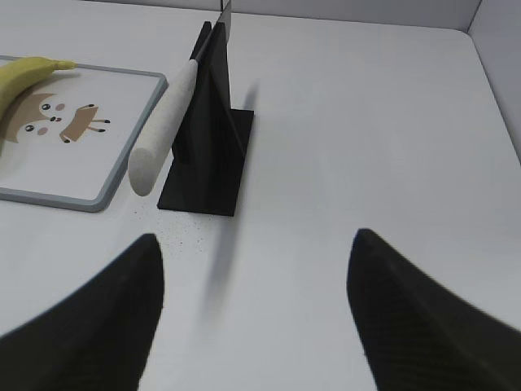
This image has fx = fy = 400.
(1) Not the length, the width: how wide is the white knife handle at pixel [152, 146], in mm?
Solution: The breadth of the white knife handle at pixel [152, 146] is about 21 mm.
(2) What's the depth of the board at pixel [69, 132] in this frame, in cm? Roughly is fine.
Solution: In this image, the depth of the board at pixel [69, 132] is roughly 47 cm.
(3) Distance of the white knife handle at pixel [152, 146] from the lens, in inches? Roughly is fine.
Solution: The depth of the white knife handle at pixel [152, 146] is 10 in.
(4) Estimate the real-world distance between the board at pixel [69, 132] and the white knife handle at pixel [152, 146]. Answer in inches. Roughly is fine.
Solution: The straight-line distance between the board at pixel [69, 132] and the white knife handle at pixel [152, 146] is 10 in.
